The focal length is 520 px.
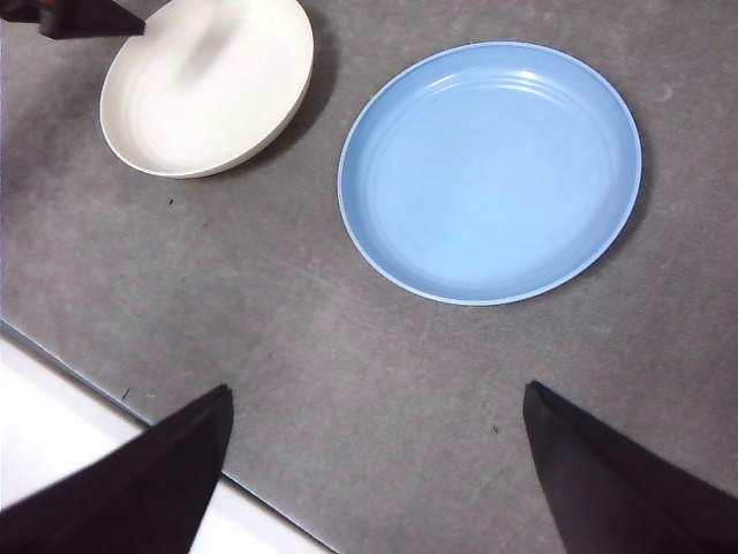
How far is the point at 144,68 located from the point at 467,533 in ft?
1.523

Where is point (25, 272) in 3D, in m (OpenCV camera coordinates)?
(-0.303, -0.002, 0.449)

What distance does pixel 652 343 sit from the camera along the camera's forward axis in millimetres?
311

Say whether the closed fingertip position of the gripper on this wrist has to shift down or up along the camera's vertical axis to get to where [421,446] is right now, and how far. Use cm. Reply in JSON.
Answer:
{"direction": "down", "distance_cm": 7.6}

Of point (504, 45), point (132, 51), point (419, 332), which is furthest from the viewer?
point (132, 51)

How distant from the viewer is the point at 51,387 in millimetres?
404

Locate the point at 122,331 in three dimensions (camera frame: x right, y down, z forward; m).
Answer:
(-0.198, 0.044, 0.405)

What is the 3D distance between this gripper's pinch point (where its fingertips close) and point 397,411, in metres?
0.219

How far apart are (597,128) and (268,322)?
0.266 m

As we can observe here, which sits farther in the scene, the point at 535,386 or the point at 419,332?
the point at 419,332

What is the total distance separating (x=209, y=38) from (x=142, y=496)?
48.8 cm

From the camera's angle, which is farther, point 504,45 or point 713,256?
point 504,45

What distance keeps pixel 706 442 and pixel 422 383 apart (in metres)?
0.161

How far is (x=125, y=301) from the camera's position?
41.4 cm

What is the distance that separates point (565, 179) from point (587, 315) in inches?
3.75

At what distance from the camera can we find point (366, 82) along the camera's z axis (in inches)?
16.92

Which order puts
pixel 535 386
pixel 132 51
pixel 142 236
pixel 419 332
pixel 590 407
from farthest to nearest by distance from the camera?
pixel 132 51, pixel 142 236, pixel 419 332, pixel 590 407, pixel 535 386

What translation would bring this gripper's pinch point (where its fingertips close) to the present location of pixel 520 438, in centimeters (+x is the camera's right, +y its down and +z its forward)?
(8.4, 6.7, 18.8)

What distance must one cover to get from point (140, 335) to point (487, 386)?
0.263 metres

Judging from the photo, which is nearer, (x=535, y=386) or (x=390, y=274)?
(x=535, y=386)

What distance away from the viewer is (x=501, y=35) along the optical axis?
412 millimetres

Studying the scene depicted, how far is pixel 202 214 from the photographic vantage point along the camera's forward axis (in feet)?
1.397

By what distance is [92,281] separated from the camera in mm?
429

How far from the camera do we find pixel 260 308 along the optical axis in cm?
38.3

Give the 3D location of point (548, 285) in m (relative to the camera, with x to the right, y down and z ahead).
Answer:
(0.104, 0.006, 0.318)

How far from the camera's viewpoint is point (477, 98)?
0.390 meters

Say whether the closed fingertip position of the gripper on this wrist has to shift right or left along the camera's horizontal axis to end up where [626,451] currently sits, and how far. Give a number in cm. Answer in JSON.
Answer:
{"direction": "right", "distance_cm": 4.1}
